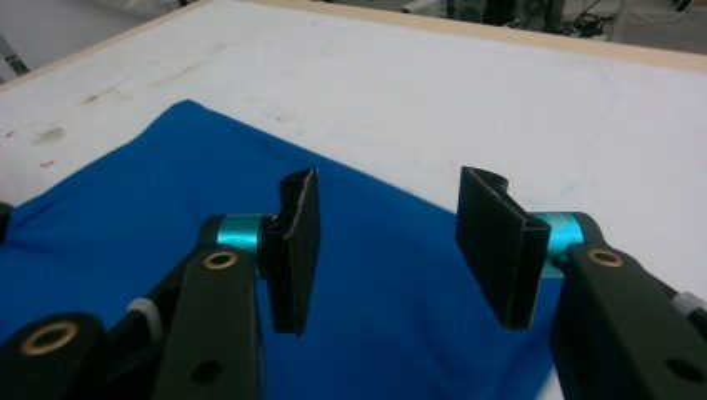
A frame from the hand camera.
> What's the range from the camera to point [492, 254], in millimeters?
90 millimetres
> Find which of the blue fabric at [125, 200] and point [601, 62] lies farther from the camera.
point [601, 62]
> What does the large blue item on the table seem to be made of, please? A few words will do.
Fabric
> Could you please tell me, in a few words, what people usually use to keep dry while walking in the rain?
An umbrella or raincoat
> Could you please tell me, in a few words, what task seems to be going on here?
Handling or folding a cloth
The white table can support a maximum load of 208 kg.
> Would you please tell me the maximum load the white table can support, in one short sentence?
The white table can support a maximum load of 208 kg.
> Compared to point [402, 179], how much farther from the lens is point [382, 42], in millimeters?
156 millimetres
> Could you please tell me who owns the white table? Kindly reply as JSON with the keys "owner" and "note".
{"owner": null, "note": "The photo doesn't show who owns the table."}
